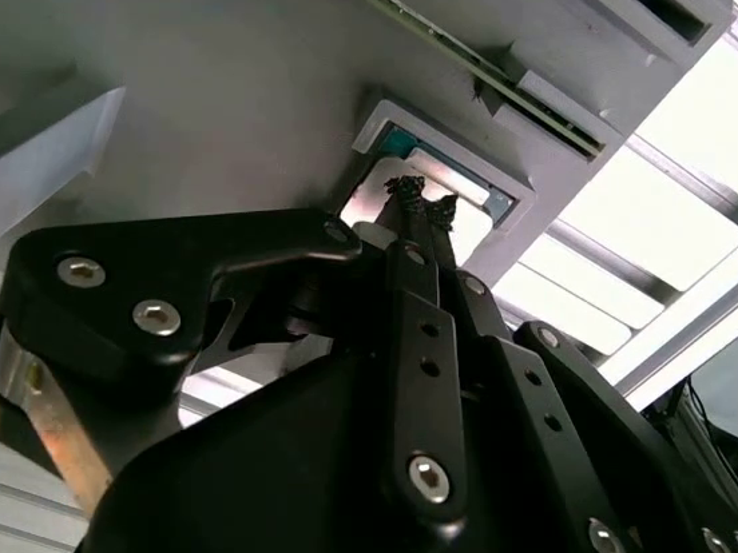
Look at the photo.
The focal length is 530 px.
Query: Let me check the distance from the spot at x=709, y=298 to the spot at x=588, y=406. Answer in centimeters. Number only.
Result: 14
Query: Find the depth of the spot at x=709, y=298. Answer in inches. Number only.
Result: 8
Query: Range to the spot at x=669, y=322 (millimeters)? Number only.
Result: 217
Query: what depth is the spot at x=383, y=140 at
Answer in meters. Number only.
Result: 0.16
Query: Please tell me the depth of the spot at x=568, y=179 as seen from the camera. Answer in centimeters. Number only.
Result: 17
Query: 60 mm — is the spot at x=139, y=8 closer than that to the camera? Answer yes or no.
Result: no
